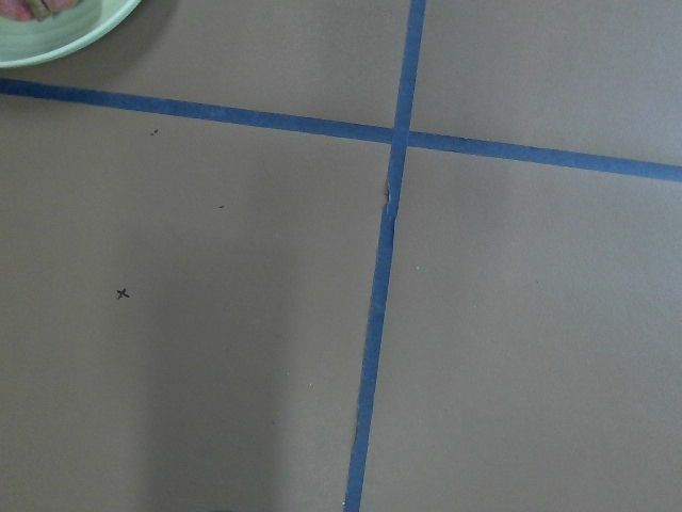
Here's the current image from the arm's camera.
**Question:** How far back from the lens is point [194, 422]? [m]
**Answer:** 0.323m or so.

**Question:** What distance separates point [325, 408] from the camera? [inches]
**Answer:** About 12.8in from the camera.

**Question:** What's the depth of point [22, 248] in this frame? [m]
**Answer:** I'd say 0.321m.

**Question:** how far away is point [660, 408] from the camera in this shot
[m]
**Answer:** Close to 0.329m.

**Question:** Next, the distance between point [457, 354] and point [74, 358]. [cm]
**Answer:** Looks like 25.2cm.

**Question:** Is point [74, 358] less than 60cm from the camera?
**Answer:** yes

